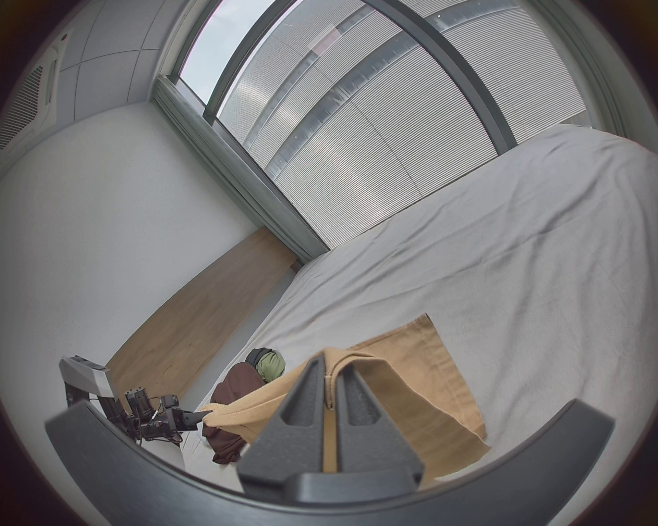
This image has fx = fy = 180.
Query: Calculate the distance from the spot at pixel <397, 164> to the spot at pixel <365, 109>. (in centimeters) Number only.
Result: 36.1
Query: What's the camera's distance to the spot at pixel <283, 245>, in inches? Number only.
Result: 56.7
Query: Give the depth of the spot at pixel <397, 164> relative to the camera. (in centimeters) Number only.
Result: 89.4
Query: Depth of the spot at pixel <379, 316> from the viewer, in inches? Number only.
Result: 16.5
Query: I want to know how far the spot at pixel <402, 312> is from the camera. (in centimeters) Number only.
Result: 37.5
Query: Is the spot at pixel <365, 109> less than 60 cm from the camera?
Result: Nope.
